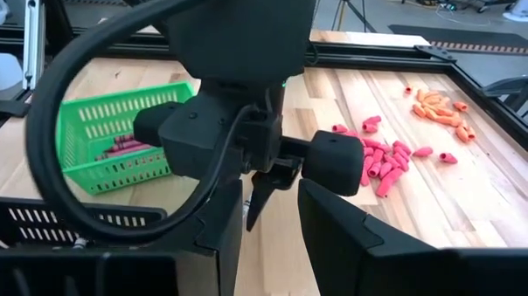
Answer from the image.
the green tray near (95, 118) sideways correction:
left 7.7 inches
the green tray forward offset from the jaw tips along the approach axis:
9.3 inches
